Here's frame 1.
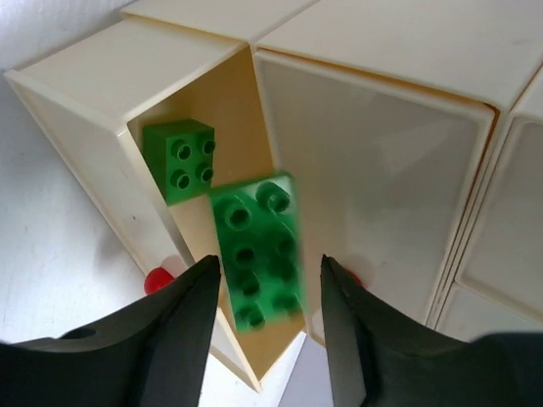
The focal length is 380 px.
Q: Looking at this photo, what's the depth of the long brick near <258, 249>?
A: 13.7 centimeters
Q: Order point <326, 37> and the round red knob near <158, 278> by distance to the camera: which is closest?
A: point <326, 37>
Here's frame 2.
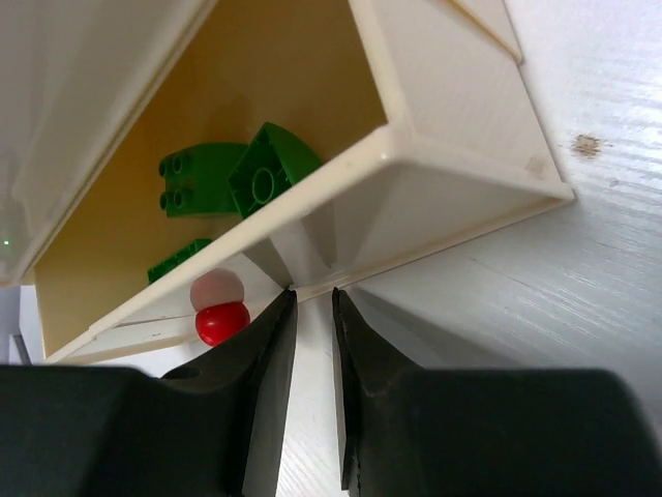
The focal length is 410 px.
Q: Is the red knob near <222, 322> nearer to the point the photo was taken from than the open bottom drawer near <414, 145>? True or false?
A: false
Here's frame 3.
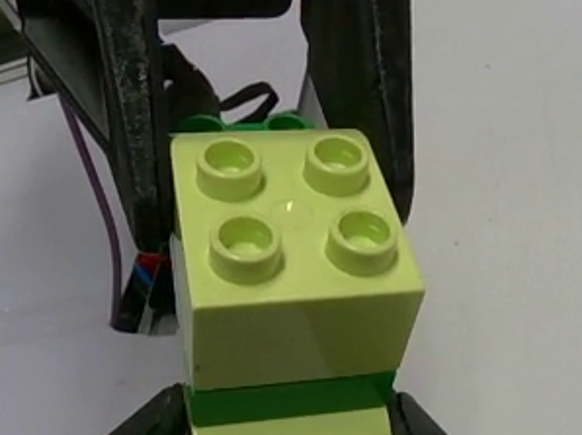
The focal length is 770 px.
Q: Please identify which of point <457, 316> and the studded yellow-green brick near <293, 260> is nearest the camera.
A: the studded yellow-green brick near <293, 260>
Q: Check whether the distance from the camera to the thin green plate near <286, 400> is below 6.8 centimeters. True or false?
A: false
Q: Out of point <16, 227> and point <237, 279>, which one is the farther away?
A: point <16, 227>
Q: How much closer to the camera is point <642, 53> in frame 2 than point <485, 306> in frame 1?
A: 4.7 centimeters
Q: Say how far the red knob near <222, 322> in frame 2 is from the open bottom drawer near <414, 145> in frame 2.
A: 11.5 centimeters
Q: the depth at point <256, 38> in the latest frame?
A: 80.8 centimeters
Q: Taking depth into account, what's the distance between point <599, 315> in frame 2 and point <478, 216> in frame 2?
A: 3.9 centimeters
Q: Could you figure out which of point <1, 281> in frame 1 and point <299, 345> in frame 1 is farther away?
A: point <299, 345> in frame 1
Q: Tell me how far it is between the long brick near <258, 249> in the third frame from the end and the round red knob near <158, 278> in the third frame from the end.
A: 8.1 centimeters
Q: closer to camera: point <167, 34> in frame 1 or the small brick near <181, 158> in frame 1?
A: point <167, 34> in frame 1
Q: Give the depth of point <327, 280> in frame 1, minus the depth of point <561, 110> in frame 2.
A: 2.2 centimeters
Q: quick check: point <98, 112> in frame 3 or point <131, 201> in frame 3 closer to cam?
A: point <131, 201> in frame 3
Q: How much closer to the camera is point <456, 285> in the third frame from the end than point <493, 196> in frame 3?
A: 39.4 centimeters
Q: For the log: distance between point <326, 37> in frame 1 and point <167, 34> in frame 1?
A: 6.3 centimeters
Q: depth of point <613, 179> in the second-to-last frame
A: 9.5 centimeters
